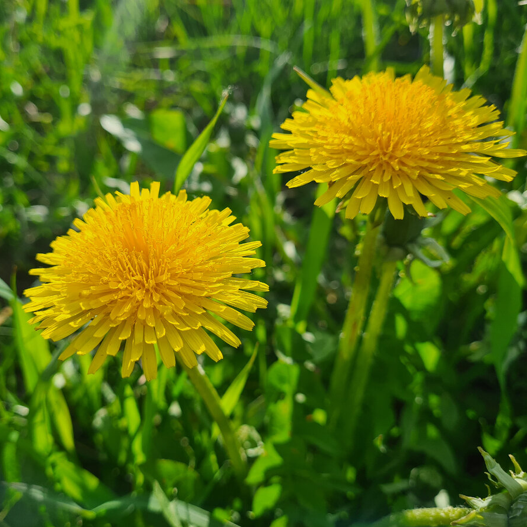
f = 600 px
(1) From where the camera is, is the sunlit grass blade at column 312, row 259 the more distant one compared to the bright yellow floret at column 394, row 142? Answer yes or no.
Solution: yes
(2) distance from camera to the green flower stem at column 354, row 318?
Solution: approximately 10.7 centimetres
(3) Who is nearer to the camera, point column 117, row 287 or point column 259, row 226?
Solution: point column 117, row 287
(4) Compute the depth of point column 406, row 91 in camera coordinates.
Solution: approximately 9.6 centimetres
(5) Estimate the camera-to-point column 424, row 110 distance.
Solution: approximately 9.3 centimetres
